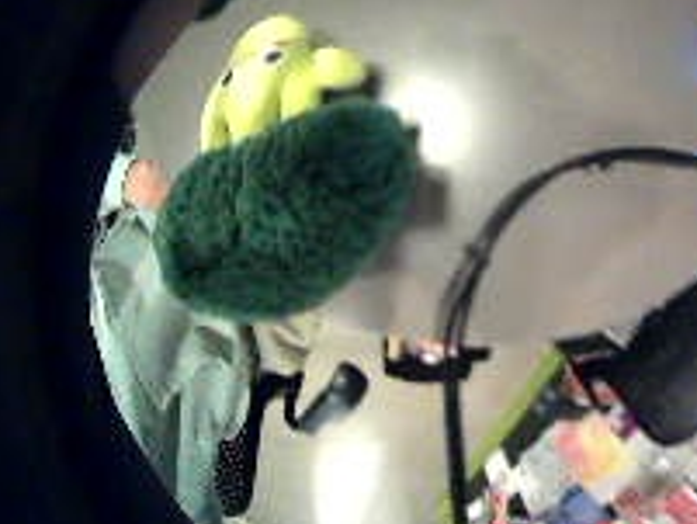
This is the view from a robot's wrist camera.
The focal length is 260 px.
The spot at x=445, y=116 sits 5.8 in from the camera.
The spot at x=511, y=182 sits 5.9 in from the camera.
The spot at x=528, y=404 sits 38.4 in from the camera.
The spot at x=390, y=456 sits 52.1 in from the camera.
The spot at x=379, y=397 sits 46.0 in from the camera.
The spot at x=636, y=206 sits 4.8 in from the camera.
